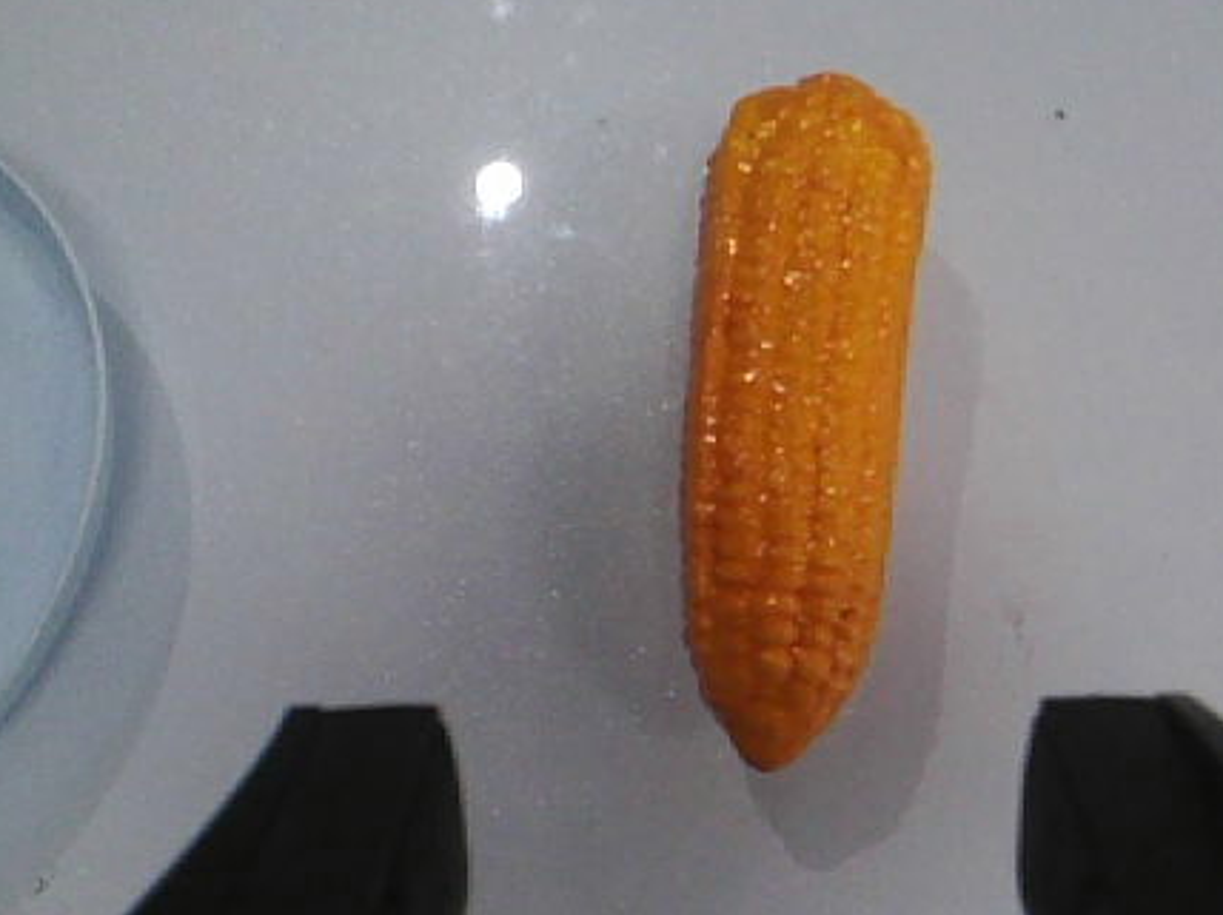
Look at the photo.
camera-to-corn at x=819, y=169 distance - 27.1 centimeters
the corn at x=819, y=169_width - 4.1 centimeters
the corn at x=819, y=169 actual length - 13.5 centimeters
